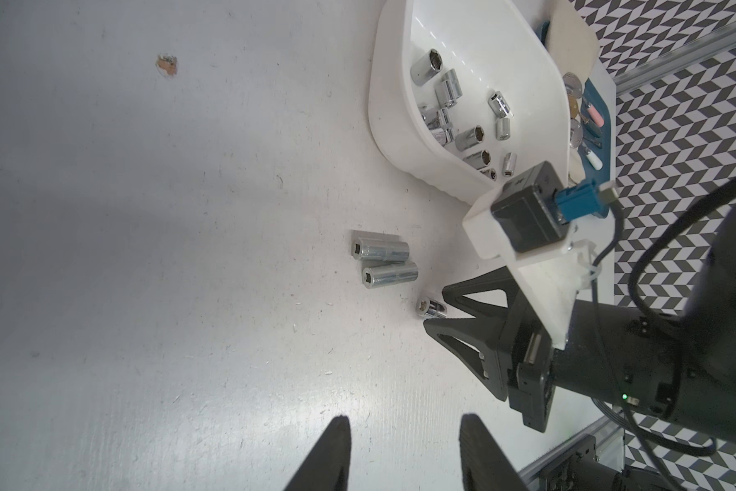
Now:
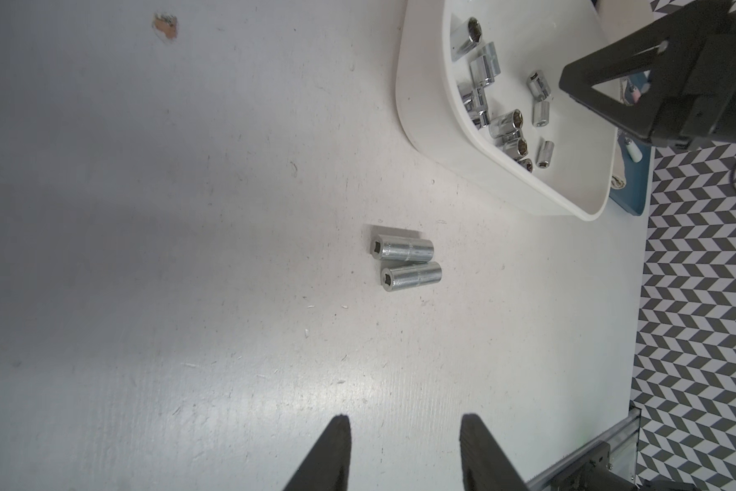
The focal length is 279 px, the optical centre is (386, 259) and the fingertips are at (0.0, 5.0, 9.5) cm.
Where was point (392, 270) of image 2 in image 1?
[372, 269]
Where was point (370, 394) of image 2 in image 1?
[356, 385]
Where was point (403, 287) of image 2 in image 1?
[383, 284]
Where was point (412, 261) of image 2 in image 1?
[390, 261]
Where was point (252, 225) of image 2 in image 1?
[243, 230]
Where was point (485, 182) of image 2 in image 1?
[453, 189]
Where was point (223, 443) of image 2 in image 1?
[219, 430]
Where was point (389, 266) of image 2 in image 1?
[369, 265]
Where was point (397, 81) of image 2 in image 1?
[369, 105]
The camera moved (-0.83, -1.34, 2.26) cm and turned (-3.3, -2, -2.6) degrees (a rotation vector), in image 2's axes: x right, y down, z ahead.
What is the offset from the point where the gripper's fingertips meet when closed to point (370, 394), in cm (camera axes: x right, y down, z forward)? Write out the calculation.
Match in image 1: (356, 385)
Lens distortion: small
With the camera's turn undone = (356, 385) rotated by (3.3, 2, 2.6) degrees = (361, 365)
Parallax in y = 365 - 394 = -29 px
Pixels from centre = 365 - 259 = 106 px
Depth = (focal length · move down - pixels from centre · move ahead) / parallax = (279 · (-1.34) - 106 · 2.26) / (-29) = (-373.86 - 239.56) / (-29) = -613.42 / (-29) = 21.2 cm
Right of the camera ≈ -1.2 cm
Down from the camera ≈ 9.6 cm
Offset = (right, down, depth) - fingertips = (-1.2, 9.6, 21.2) - (0.0, 5.0, 9.5) = (-1.2, 4.6, 11.7) cm
Would the fingertips close on that exact spot? no
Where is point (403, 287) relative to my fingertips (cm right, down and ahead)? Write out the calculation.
Match in image 1: (383, 284)
Lens distortion: small
With the camera's turn undone = (383, 284) rotated by (3.3, 2, 2.6) degrees = (392, 268)
Parallax in y = 268 - 287 = -19 px
Pixels from centre = 268 - 259 = 9 px
Depth = (focal length · move down - pixels from centre · move ahead) / parallax = (279 · (-1.34) - 9 · 2.26) / (-19) = (-373.86 - 20.34) / (-19) = -394.2 / (-19) = 20.7 cm
Right of the camera ≈ 1.3 cm
Down from the camera ≈ 1.9 cm
Offset = (right, down, depth) - fingertips = (1.3, 1.9, 20.7) - (0.0, 5.0, 9.5) = (1.3, -3.1, 11.2) cm
Would the fingertips close on that exact spot? no
